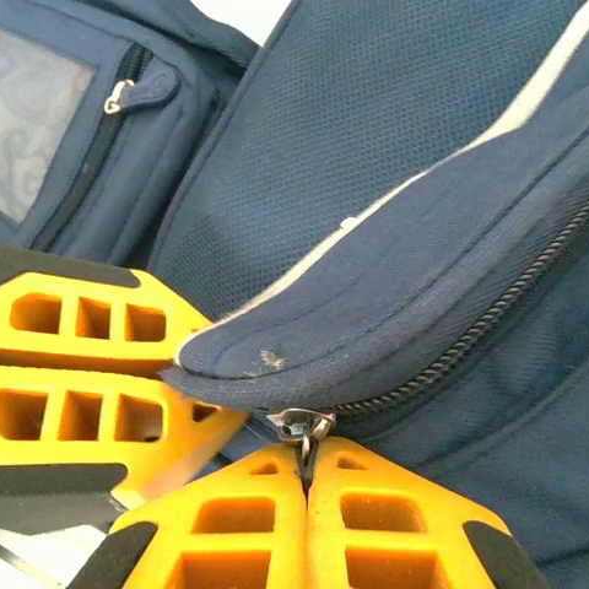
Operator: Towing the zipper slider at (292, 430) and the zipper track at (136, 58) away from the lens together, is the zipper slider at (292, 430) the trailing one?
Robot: yes
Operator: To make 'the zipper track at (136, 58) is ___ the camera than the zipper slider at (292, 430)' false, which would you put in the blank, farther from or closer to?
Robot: closer to
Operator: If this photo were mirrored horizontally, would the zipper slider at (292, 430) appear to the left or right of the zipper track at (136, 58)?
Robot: left
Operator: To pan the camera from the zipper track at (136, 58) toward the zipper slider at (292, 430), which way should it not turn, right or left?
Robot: left
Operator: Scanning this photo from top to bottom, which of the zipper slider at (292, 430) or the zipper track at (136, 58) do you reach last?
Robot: the zipper slider
